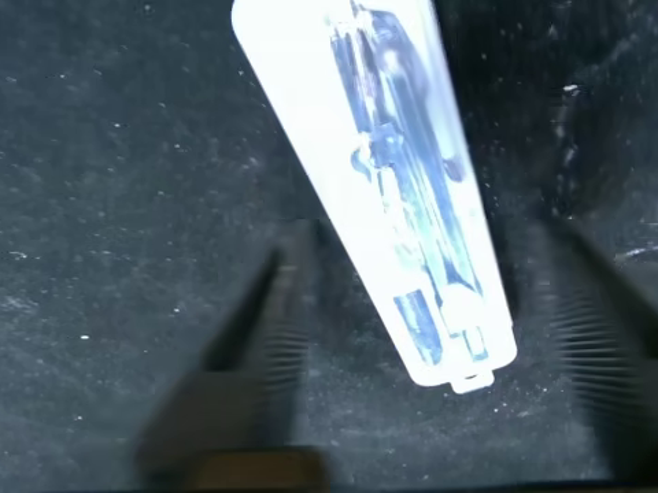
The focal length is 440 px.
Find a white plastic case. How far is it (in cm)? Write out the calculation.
Position in the image: (383, 178)
Edge pixels: (325, 211), (463, 142)
Span in pixels = sqrt((463 - 325)**2 + (211 - 142)**2) = 154 px
True span ~ 3.6 cm
Depth = focal length * true span / span in pixels = 440 * 3.6 / 154 = 10.3 cm
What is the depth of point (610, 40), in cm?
9.9
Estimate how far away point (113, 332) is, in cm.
13.6
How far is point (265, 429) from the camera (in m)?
0.07
